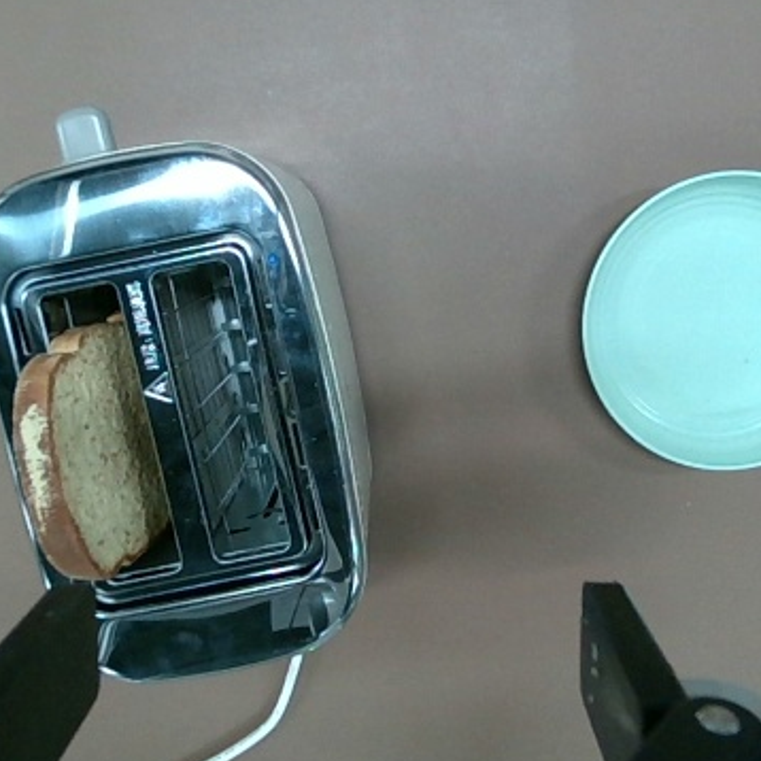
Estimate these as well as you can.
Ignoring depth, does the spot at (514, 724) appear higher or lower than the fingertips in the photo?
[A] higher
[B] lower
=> B
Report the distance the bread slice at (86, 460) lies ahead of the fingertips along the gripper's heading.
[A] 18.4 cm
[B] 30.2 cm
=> A
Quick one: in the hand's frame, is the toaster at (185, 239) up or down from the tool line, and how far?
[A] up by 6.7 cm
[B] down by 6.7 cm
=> A
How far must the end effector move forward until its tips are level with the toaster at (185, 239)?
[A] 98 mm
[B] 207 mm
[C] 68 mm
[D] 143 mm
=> B
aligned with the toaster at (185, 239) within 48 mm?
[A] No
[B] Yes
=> A
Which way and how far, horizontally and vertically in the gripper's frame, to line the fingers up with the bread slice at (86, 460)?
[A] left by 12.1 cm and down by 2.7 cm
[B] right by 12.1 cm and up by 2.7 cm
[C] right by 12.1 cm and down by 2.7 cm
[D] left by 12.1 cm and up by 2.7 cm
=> A
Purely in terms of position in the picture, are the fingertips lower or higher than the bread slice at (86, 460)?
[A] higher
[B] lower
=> B
